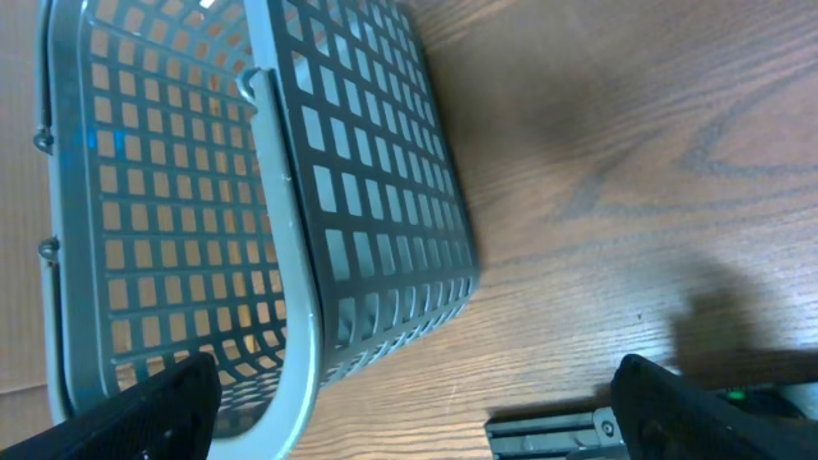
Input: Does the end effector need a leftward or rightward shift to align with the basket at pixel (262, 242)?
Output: left
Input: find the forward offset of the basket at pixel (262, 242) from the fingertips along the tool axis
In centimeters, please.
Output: 31.4 centimeters
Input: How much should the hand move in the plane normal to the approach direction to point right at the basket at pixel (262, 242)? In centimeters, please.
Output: left by 15.7 centimeters, then down by 13.0 centimeters
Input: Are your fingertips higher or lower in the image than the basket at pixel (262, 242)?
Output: lower
